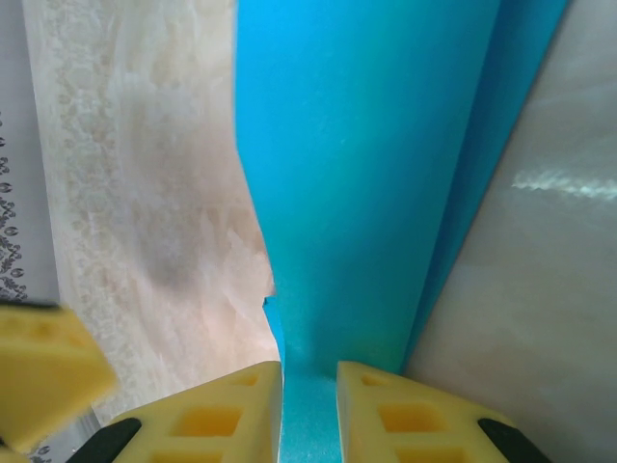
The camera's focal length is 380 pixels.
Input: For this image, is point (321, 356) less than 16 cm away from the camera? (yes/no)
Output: Yes
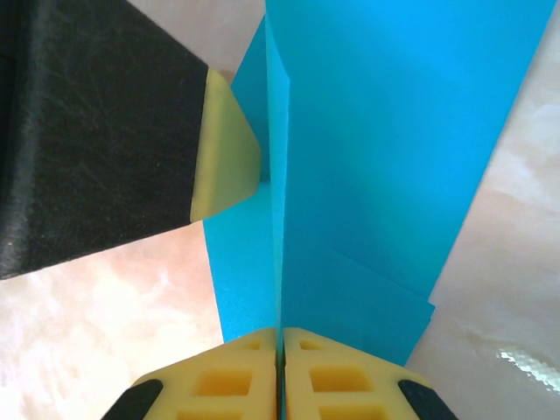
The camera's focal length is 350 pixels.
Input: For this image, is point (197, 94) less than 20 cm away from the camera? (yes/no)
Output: Yes
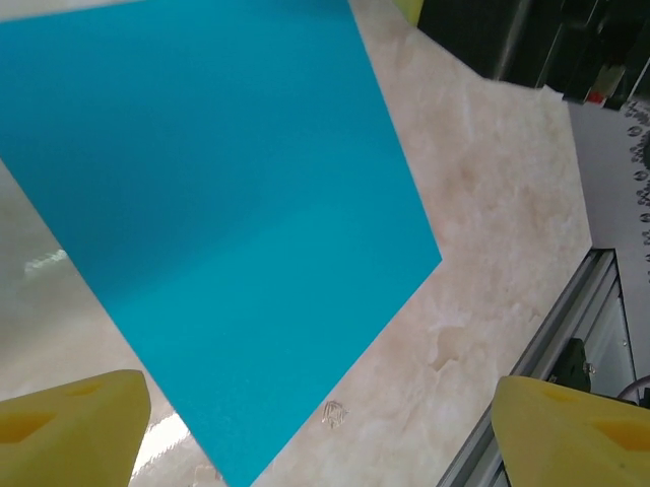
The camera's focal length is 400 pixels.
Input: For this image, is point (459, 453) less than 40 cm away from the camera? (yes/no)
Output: Yes
